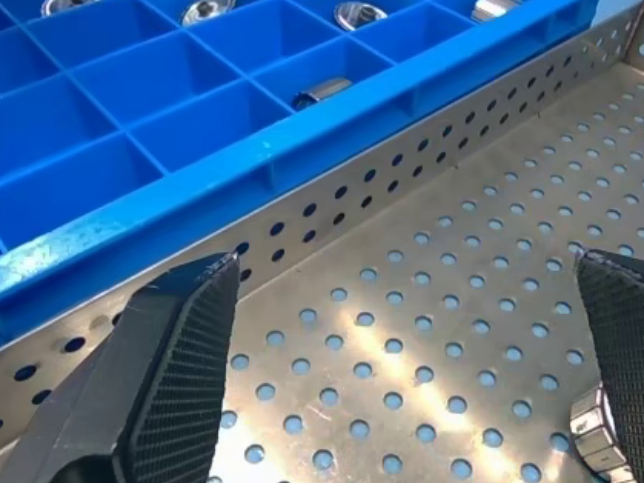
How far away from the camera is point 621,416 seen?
8.9 centimetres

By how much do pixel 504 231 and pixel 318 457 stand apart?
13.0cm

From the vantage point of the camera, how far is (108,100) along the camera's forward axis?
0.281 m

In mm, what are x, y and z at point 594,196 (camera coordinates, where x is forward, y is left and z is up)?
(285, -130, 22)

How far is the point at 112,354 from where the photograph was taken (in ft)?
0.231

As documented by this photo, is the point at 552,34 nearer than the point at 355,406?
No

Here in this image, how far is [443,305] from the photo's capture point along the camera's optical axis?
0.796ft

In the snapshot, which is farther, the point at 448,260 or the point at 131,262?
the point at 448,260

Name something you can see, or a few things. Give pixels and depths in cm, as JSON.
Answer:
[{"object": "roller", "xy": [598, 429], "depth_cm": 19.4}]

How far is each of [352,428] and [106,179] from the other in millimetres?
139

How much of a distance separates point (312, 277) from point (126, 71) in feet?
0.429

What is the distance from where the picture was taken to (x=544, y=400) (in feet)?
0.707

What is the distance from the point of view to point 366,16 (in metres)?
0.335

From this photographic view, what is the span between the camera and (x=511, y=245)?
26.4 cm

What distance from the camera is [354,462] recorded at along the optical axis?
0.660 feet

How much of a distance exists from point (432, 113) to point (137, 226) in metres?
0.143

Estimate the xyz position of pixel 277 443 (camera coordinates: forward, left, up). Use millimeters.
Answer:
(206, 14, -66)
